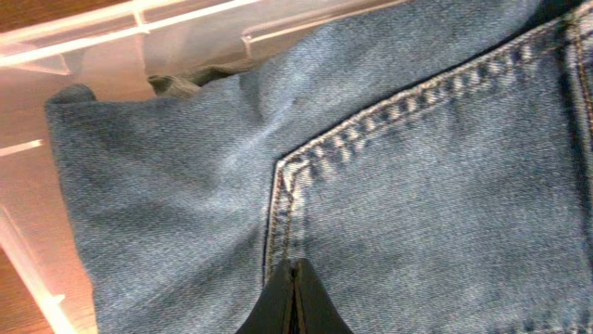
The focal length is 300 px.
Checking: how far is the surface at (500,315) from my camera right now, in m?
0.159
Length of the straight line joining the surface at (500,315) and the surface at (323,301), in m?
0.148
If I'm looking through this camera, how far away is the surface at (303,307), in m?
0.064
